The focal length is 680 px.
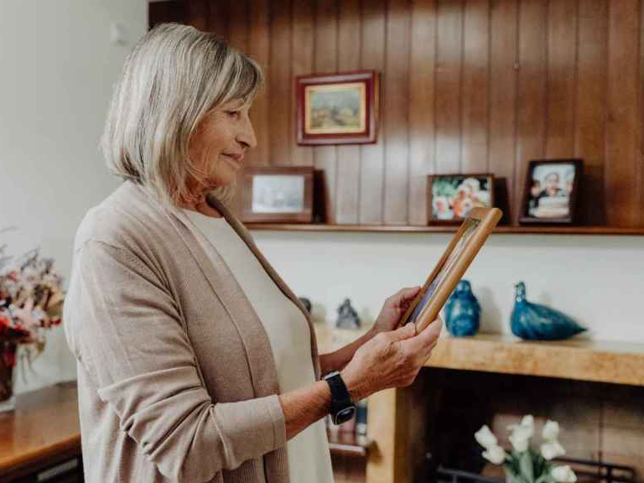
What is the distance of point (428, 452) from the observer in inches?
104

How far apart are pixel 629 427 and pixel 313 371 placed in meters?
1.64

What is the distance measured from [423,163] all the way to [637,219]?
0.76 meters

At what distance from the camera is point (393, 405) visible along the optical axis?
2286 millimetres

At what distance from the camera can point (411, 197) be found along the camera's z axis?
8.50 feet

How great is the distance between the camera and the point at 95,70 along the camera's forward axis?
2637mm

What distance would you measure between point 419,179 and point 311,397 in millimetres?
1701

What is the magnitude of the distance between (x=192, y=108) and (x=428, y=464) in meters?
1.99

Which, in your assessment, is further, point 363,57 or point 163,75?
point 363,57

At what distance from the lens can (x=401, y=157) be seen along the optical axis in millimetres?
2604

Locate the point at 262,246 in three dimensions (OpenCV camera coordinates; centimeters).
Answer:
(-25, 2, 284)

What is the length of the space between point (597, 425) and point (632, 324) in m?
0.38

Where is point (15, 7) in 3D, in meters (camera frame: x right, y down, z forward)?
(-1.04, -0.79, 2.25)

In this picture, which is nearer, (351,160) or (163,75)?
(163,75)

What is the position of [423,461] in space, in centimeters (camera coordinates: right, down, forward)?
(39, 84, 258)

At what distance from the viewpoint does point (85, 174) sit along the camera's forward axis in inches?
103

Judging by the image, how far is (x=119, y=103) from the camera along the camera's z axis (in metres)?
1.05

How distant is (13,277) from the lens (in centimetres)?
196

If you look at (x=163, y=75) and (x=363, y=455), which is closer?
(x=163, y=75)

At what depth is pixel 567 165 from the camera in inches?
91.7

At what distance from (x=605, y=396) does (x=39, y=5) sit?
7.92 feet
